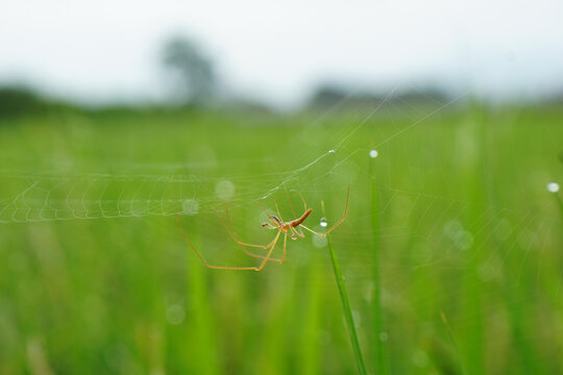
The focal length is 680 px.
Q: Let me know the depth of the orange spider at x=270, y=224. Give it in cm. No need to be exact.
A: 15 centimeters
